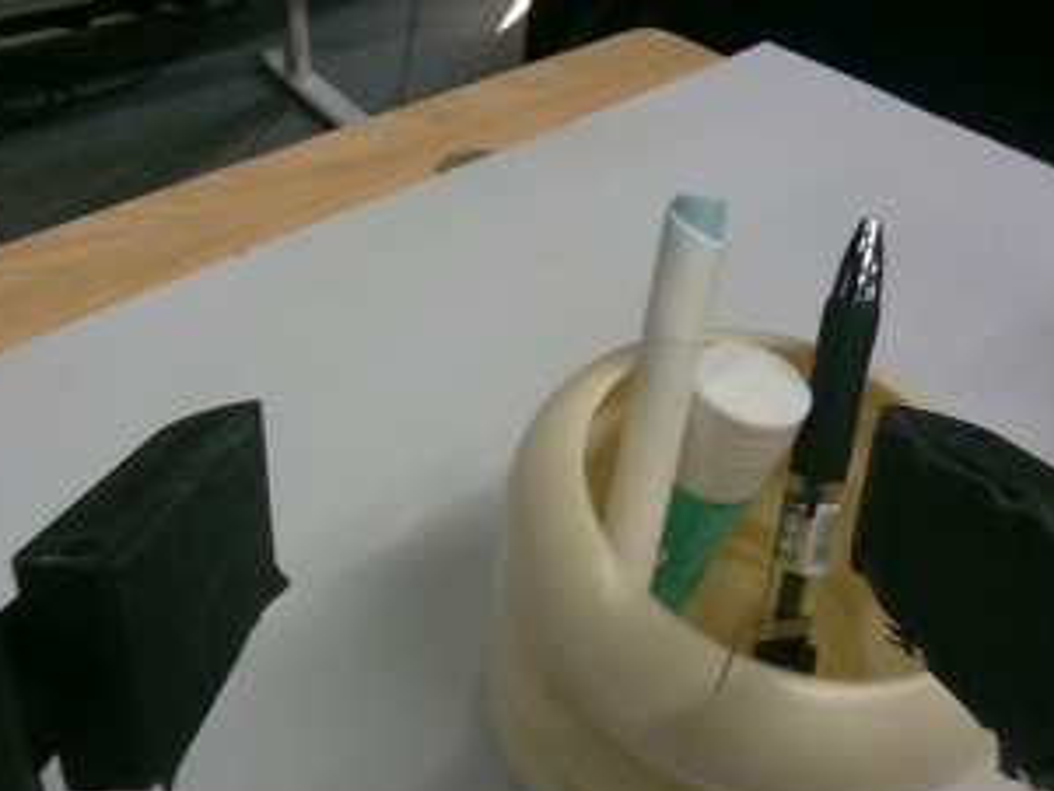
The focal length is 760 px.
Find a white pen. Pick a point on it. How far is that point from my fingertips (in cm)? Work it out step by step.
Where the fingertips would meet: at (558, 471), depth ≈ 11.4 cm
White pen: at (691, 250), depth ≈ 14.2 cm
Ahead = object depth − fingertip depth = 14.2 − 11.4 = 2.8 cm
Right of the fingertips ≈ 2.7 cm
Down from the fingertips ≈ -4.0 cm
Distance = √(ahead² + right² + down²) = √(2.8² + 2.7² + (-4.0)²) = 5.6 cm
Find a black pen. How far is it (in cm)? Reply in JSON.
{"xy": [852, 309], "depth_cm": 15.2}
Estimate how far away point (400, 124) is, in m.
0.456
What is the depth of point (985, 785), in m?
0.205
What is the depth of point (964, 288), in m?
0.353
